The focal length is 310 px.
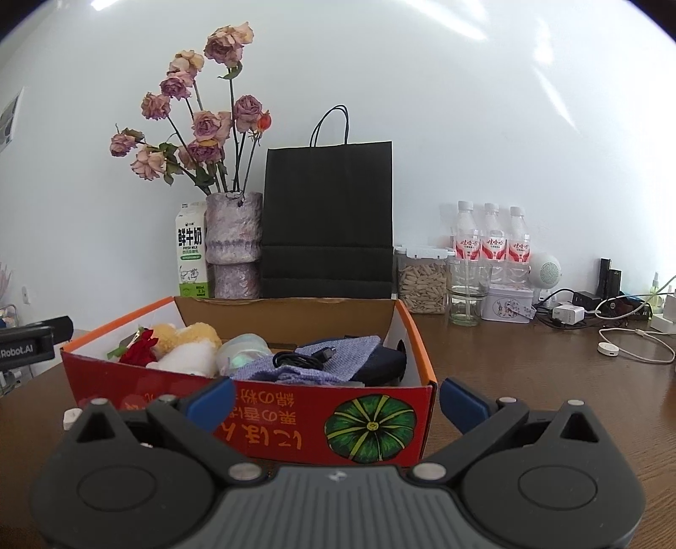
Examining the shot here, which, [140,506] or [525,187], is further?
[525,187]

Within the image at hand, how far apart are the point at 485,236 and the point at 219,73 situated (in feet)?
2.556

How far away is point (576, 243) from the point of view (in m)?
0.598

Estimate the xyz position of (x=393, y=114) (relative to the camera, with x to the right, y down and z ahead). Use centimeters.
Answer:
(12.1, -42.4, 60.0)

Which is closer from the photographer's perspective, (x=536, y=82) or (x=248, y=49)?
(x=536, y=82)

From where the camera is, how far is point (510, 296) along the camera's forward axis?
1.727 feet

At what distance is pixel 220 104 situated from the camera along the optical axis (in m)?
0.639

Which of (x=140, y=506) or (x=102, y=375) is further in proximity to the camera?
(x=102, y=375)

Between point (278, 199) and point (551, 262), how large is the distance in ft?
1.937

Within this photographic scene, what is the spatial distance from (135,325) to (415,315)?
1.533 ft

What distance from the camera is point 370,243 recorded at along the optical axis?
0.565m

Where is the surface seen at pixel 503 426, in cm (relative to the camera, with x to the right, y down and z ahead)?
(4.4, 3.3, 7.1)

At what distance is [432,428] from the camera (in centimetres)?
24.8

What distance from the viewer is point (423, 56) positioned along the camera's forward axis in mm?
549

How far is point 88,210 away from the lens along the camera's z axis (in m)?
0.769

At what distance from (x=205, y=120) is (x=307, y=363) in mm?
477

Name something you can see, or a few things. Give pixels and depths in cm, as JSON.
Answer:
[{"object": "cardboard box", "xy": [254, 416], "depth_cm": 19.6}]

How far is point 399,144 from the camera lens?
2.021ft
